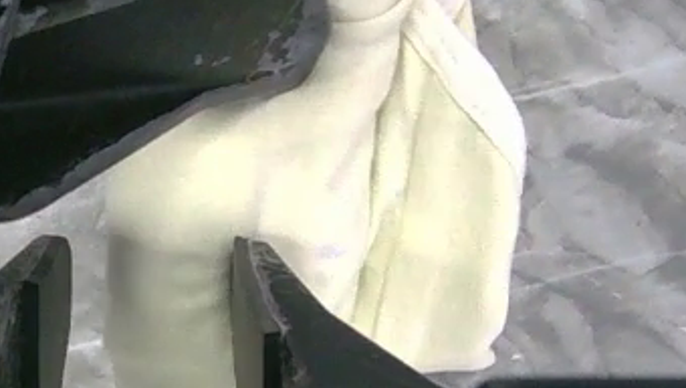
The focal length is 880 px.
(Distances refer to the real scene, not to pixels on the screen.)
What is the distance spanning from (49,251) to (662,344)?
0.116 meters

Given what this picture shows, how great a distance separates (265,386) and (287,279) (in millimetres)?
21

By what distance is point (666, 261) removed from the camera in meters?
0.177

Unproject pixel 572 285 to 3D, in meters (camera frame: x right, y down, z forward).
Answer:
(0.042, 0.017, 0.178)

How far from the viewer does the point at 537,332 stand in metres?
0.179

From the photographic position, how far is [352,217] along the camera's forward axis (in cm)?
15.7

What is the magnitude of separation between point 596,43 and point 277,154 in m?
0.064

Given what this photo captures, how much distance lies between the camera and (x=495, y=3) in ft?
0.550

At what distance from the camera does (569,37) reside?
16.9 centimetres

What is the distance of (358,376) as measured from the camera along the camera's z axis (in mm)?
89

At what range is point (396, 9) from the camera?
0.496ft

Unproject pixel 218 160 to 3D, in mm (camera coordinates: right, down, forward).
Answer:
(-21, -6, 146)

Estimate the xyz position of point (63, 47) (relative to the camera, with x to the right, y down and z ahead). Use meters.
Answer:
(-0.031, -0.016, 0.092)

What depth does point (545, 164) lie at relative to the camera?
173 mm

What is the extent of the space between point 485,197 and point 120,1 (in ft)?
0.266

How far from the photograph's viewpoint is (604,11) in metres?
0.168

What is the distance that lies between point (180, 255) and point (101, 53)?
0.058m

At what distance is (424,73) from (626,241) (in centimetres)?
5.3
